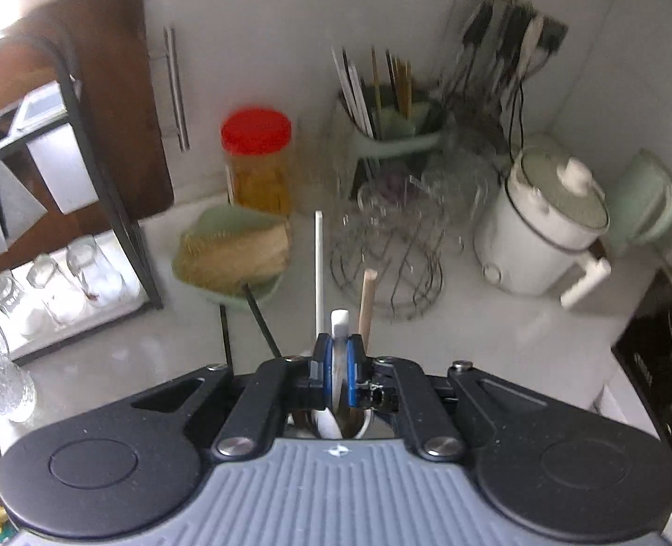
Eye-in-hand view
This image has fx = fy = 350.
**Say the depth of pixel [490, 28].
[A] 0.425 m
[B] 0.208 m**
[A]

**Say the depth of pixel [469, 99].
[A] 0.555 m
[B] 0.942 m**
[A]

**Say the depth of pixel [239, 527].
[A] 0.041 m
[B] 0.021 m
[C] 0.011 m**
[A]

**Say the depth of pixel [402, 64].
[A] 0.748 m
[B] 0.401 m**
[B]

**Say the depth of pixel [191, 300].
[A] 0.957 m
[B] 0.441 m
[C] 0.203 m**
[B]

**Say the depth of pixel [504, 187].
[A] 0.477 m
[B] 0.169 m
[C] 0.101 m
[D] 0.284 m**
[A]

